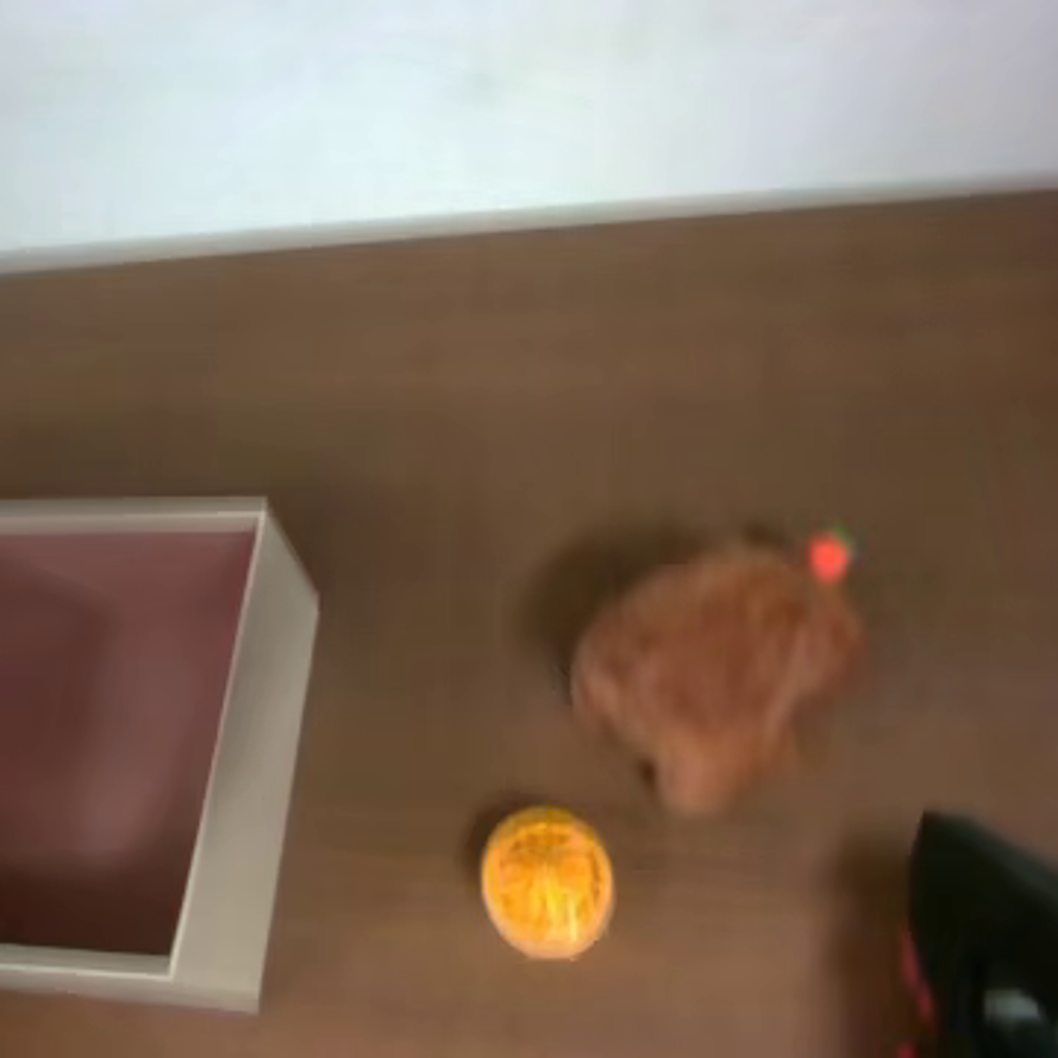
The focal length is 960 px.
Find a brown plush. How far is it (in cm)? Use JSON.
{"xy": [721, 645], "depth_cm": 36.1}
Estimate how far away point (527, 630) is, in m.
0.470
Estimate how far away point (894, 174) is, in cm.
57.2
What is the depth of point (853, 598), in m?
0.447
